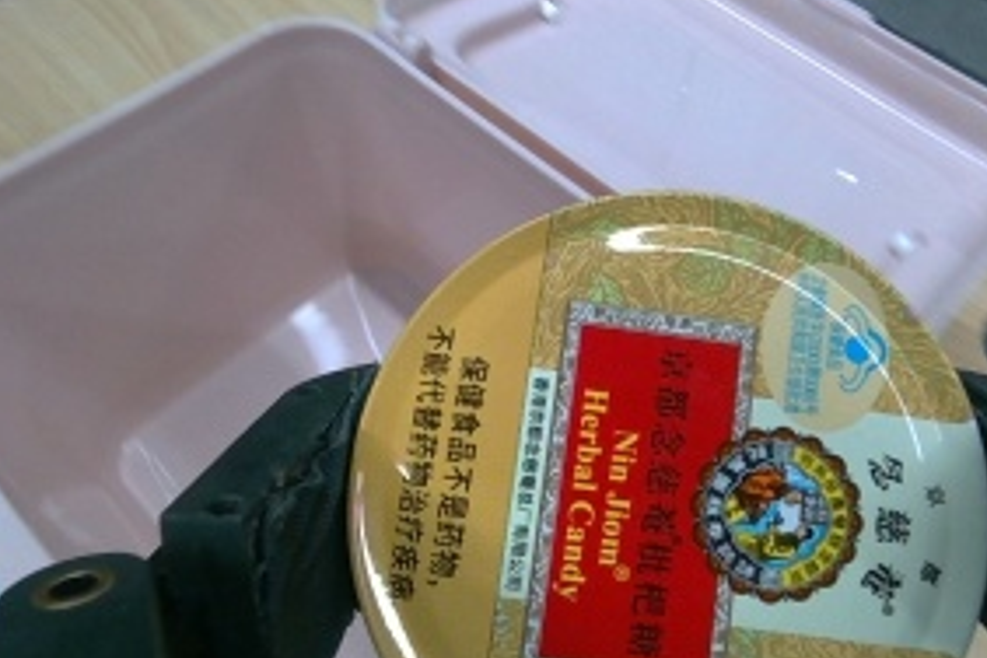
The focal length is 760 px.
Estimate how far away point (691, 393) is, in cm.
7.9
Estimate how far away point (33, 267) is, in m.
0.227
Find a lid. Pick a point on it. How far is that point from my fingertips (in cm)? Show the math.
Where the fingertips would meet: at (646, 421), depth ~ 11.2 cm
Lid: at (673, 491), depth ~ 7.7 cm
Ahead = object depth - fingertip depth = 7.7 - 11.2 = -3.5 cm
Right of the fingertips ~ 0.0 cm
Down from the fingertips ~ 0.5 cm
Distance = sqrt(ahead**2 + right**2 + down**2) = sqrt((-3.5)**2 + 0.0**2 + 0.5**2) = 3.5 cm
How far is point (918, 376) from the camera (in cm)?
8.0
